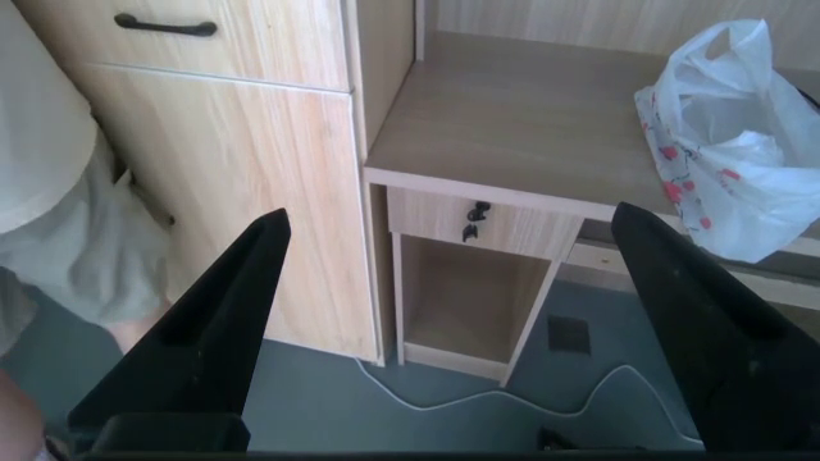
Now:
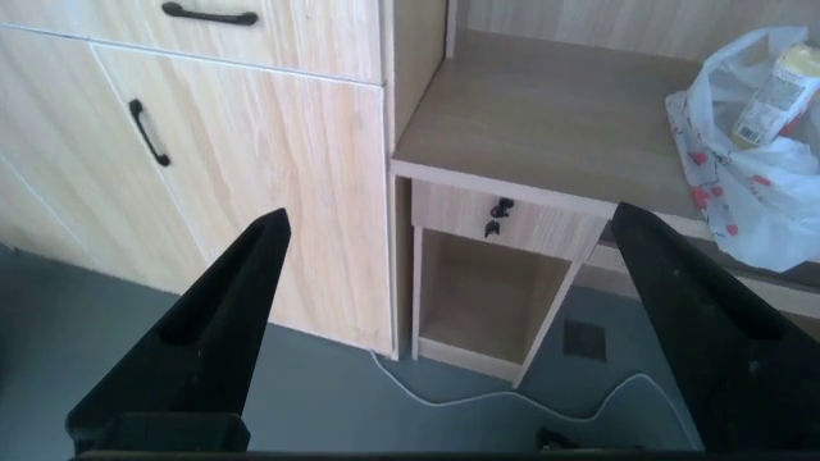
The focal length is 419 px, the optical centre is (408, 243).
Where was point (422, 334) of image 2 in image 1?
[407, 340]
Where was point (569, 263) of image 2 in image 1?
[548, 262]
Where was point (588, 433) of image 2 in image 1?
[577, 428]
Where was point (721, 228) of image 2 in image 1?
[695, 222]
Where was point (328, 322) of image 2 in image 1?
[311, 332]
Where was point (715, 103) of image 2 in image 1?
[682, 97]
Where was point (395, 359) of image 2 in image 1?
[381, 365]
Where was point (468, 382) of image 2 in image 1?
[455, 384]
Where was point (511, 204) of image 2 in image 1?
[488, 207]
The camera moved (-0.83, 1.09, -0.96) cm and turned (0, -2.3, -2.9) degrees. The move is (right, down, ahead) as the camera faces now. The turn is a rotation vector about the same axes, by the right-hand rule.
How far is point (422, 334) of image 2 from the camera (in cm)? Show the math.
Same point in image 1: (407, 340)
Lens distortion: small
With the camera's turn undone = (407, 340) rotated by (0, 2.3, 2.9) degrees = (419, 340)
Disparity in y = 340 - 334 = 6 px, too small to triangulate
Depth ≈ 104.3 cm
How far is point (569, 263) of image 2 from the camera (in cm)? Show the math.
Same point in image 1: (548, 262)
Lens distortion: small
With the camera's turn undone = (548, 262) rotated by (0, 2.3, 2.9) degrees = (566, 270)
Disparity in y = 270 - 263 = 7 px, too small to triangulate
Depth ≈ 69.9 cm
